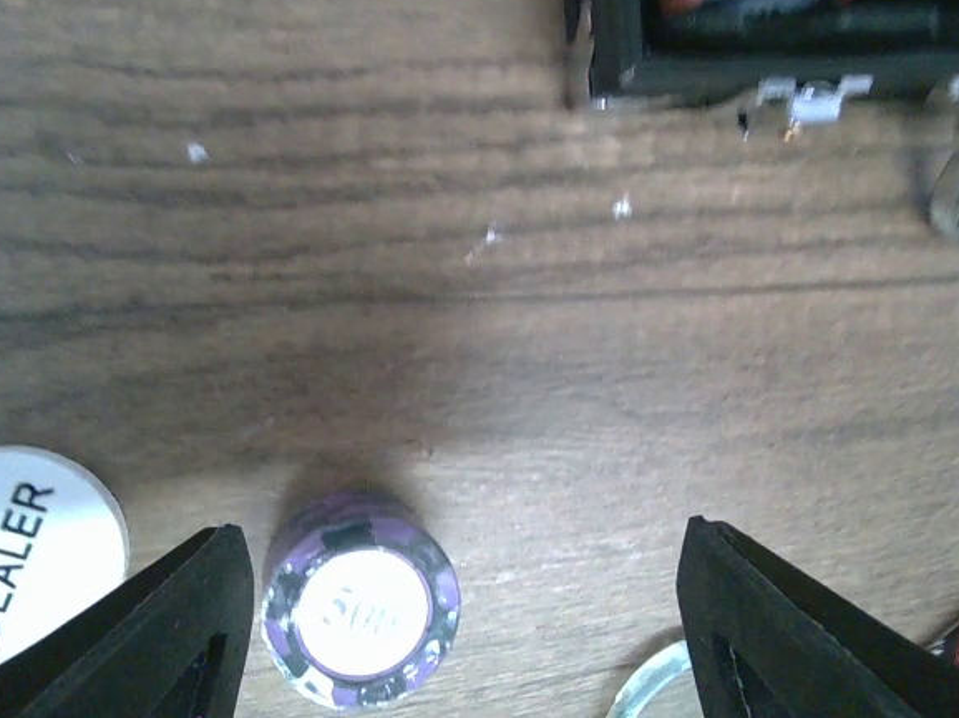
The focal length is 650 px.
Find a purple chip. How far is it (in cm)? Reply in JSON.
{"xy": [362, 599], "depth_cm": 13.2}
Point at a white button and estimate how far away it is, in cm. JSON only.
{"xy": [7, 554], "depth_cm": 13.6}
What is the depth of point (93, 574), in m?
0.140
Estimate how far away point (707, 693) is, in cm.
8.5
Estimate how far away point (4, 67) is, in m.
0.132
